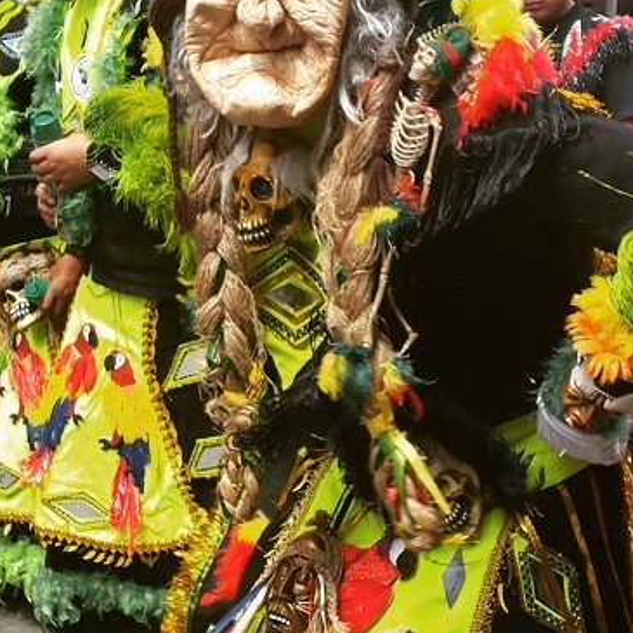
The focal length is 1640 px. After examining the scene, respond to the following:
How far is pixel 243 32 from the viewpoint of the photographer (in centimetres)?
236

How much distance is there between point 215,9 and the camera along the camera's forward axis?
238cm

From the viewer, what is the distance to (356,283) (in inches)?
87.6

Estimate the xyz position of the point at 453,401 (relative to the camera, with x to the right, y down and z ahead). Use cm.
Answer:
(19, 12, 229)

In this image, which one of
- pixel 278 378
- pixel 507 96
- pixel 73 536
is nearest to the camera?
pixel 507 96

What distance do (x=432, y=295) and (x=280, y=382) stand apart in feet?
1.40

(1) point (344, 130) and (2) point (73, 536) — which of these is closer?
(1) point (344, 130)

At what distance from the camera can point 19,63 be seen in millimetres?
4693

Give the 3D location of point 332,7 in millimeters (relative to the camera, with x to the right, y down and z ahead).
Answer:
(22, -437, 2328)

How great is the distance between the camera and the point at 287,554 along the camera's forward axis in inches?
93.2

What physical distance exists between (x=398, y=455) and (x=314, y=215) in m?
0.39

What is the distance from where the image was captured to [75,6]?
174 inches

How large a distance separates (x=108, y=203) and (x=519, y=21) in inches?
81.0

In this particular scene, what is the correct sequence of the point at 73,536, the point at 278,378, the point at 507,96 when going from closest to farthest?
the point at 507,96 → the point at 278,378 → the point at 73,536

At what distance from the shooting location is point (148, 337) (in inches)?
167

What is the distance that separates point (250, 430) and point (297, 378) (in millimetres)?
106

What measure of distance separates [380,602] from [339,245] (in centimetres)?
50

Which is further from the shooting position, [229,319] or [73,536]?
[73,536]

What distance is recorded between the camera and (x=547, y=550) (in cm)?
228

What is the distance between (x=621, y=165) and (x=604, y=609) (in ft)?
2.16

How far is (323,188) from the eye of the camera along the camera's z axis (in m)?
2.34

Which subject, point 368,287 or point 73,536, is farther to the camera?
point 73,536

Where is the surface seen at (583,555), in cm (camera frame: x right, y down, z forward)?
(38, 34, 234)
